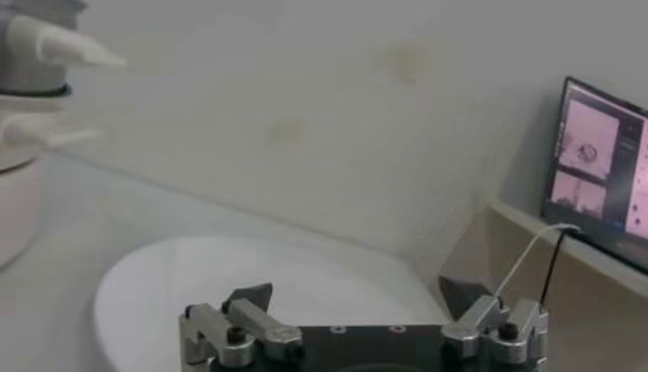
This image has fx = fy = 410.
Operator: Say the depth of pixel 560,232.
Robot: 56.9 cm
Operator: Check whether the distance from the camera to pixel 611,3 exceeds 100 cm. Write 1 for yes and 0 for no.
Robot: 0
Operator: Any idea how far pixel 560,232 is from pixel 557,128?
Robot: 22.7 cm
Operator: How far off is pixel 557,128 from whoever took this picture?
Robot: 70.5 cm
Operator: For the log: distance between pixel 611,3 and pixel 60,343?
Robot: 94.8 cm
Operator: Pixel 357,162 is how far from pixel 344,143?
Robot: 4.1 cm
Operator: Compute the depth of pixel 619,203 in camera coordinates.
Robot: 71.7 cm
